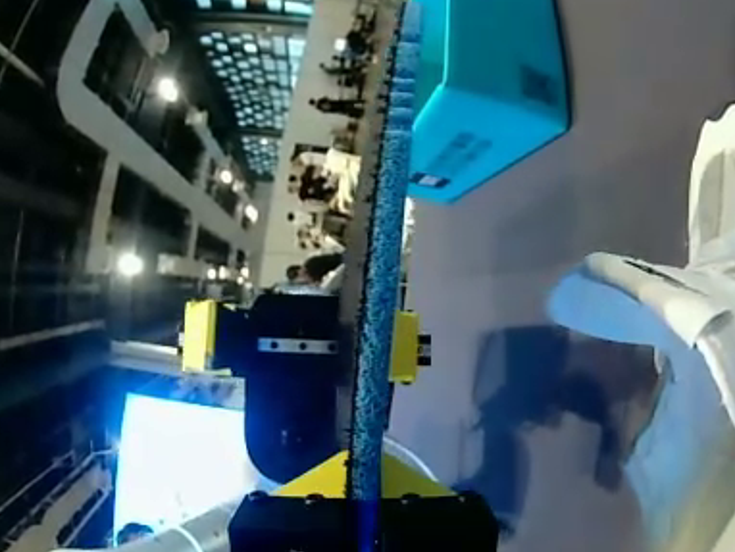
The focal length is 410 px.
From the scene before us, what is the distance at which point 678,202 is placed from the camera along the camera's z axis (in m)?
0.221

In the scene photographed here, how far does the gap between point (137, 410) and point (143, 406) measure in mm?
38

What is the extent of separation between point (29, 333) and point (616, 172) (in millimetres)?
5852

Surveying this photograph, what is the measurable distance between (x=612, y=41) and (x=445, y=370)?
0.518 meters

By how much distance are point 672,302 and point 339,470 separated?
87 millimetres

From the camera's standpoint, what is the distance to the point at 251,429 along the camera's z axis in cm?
20.6

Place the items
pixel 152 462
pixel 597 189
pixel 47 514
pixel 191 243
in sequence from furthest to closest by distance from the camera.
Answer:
pixel 191 243, pixel 47 514, pixel 152 462, pixel 597 189

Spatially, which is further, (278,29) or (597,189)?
(278,29)

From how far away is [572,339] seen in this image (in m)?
0.329

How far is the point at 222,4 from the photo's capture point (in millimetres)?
5596

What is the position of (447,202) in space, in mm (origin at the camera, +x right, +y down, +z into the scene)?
(141, -130, 700)

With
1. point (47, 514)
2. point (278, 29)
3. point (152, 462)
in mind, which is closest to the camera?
point (152, 462)

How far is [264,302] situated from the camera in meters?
0.227

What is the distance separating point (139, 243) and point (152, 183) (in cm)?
106.6

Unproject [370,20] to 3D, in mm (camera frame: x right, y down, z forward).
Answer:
(52, -4305, 5822)

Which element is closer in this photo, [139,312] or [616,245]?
[616,245]

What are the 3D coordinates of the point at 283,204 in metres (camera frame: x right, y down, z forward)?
(-1.436, -1.239, 6.818)

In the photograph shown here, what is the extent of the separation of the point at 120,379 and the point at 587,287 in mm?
7141

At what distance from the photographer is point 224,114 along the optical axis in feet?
23.918

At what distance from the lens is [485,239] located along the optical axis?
54.4 centimetres

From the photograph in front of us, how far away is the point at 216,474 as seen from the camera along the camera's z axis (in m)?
1.650

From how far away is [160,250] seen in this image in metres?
6.687

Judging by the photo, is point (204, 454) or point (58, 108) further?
point (58, 108)
